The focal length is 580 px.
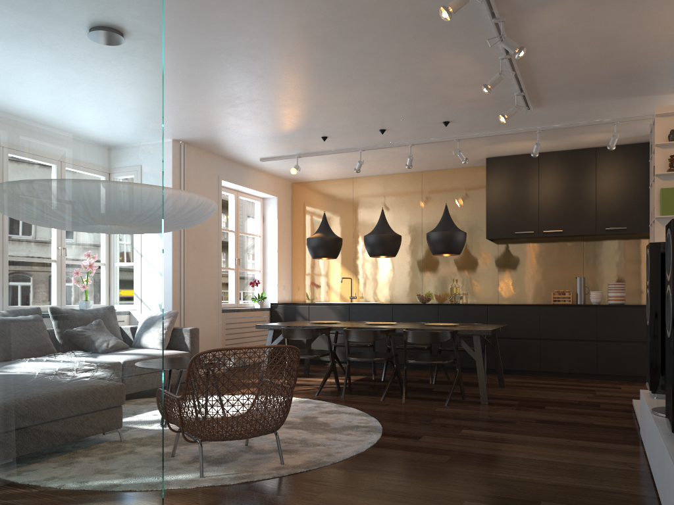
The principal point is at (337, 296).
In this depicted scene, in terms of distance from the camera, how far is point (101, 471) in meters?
2.47

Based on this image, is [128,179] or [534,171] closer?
[128,179]

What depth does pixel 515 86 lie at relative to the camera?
4996mm

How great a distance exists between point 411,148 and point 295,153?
1.49 metres

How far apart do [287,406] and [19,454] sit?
4.46 feet

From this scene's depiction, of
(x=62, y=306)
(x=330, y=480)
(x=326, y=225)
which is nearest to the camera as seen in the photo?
(x=62, y=306)

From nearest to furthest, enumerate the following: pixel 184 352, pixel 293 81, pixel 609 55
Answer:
pixel 609 55 < pixel 293 81 < pixel 184 352

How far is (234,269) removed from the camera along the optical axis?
8.22 metres

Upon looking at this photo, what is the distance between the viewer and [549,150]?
23.6 feet

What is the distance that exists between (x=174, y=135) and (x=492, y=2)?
4102 mm

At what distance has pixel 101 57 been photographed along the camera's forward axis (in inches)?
97.1

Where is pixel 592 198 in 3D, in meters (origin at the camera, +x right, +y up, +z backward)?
(3.09, 1.18, -7.03)

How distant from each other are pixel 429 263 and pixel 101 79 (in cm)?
634

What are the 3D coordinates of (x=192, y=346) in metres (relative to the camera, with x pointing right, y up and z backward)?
(-1.52, -0.52, -6.11)

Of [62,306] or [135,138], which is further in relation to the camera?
[62,306]

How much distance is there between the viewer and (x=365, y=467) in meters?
3.35

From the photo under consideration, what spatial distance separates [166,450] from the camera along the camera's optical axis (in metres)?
3.69

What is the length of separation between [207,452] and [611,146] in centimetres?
506

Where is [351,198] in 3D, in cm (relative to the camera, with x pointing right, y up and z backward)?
(22, 149, -884)

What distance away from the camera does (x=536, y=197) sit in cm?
730

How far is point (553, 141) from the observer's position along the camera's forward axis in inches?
267

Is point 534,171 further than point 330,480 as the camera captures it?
Yes

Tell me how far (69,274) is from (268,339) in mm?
3832
